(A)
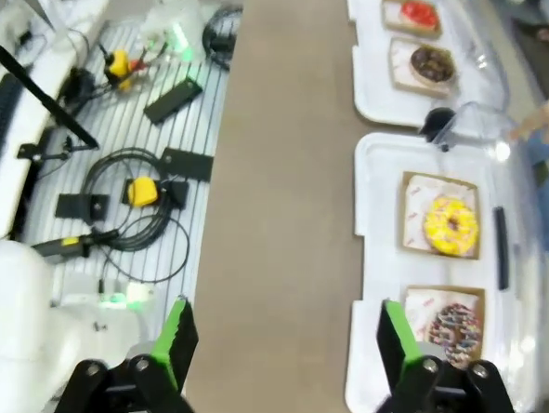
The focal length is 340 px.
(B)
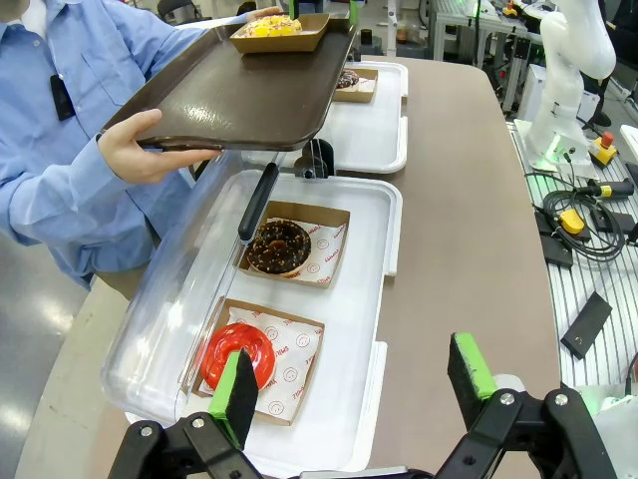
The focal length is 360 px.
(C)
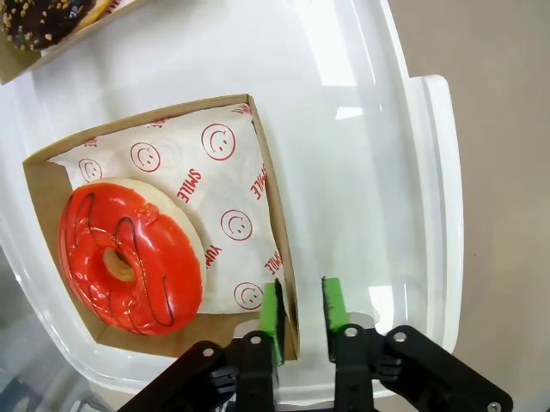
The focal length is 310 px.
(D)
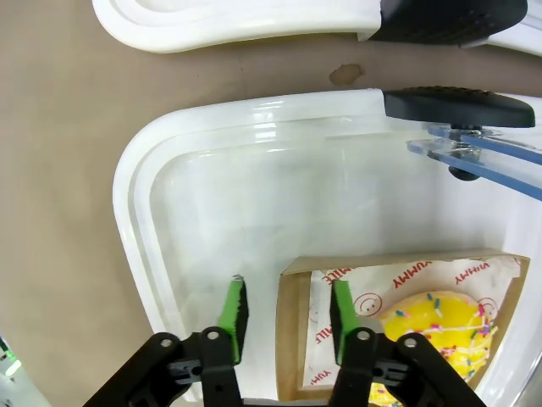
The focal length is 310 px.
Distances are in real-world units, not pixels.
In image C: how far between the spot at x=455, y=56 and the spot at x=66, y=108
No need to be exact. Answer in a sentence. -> A string stretched from the spot at x=455, y=56 to the spot at x=66, y=108 would measure 21 cm.
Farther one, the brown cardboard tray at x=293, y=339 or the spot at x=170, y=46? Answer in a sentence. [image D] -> Comparing the brown cardboard tray at x=293, y=339 with the spot at x=170, y=46, the object at greater depth is the brown cardboard tray at x=293, y=339.
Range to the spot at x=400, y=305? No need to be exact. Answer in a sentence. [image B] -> The camera sees the spot at x=400, y=305 at a depth of 48 cm.
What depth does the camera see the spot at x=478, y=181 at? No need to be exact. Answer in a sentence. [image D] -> From where the picture was taken, the spot at x=478, y=181 is about 15 cm away.
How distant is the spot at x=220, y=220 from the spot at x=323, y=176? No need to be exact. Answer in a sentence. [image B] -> Going straight from the spot at x=323, y=176 to the spot at x=220, y=220 covers 19 cm.
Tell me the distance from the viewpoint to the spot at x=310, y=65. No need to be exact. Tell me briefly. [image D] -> The spot at x=310, y=65 sits 14 cm from the camera.
